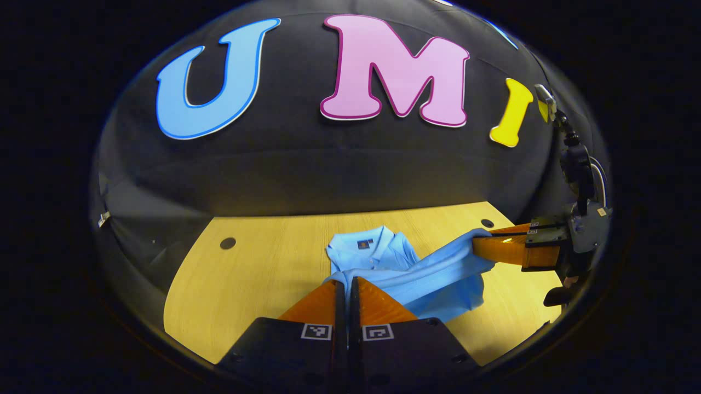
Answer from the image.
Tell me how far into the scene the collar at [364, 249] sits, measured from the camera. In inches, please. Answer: 16.3 inches
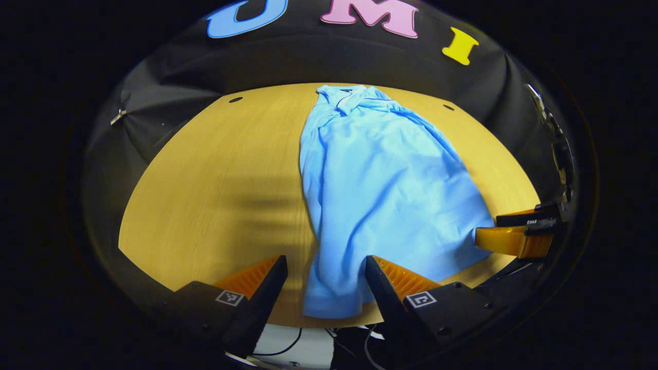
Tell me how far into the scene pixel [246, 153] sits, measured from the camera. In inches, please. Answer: 9.3 inches
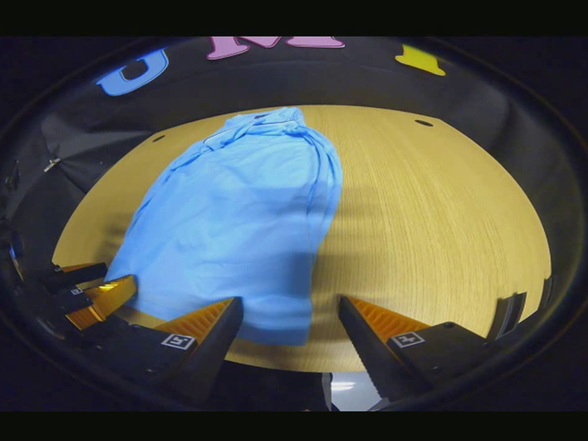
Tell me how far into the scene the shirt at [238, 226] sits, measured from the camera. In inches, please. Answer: 7.8 inches
